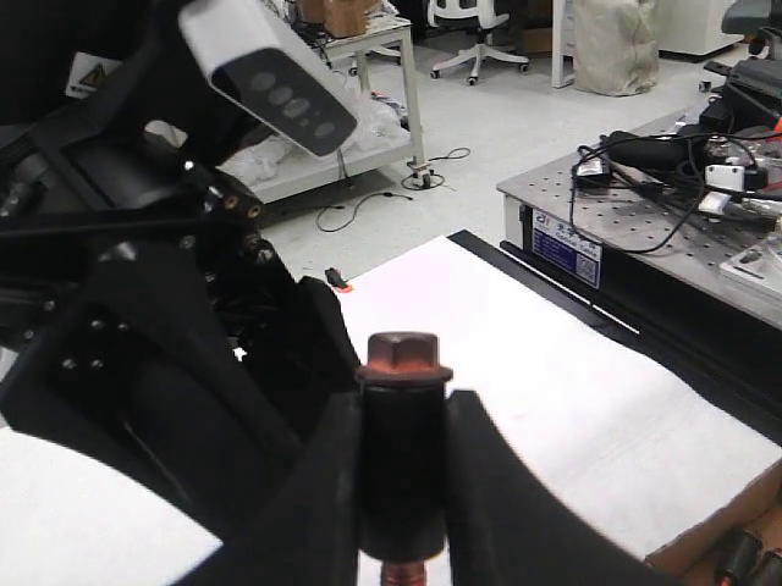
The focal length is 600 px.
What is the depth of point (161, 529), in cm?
49.3
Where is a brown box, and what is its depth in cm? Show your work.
Pixel: (346, 18)
Endpoints: (325, 18), (365, 18)
Size in pixels = 365 − 325 = 40 px
True size ≈ 15.4 cm
Distance from the camera = focal length × true size / size in pixels = 600 × 15.4 / 40 = 231.0 cm
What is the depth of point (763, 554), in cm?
37.9
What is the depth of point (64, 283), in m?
0.167
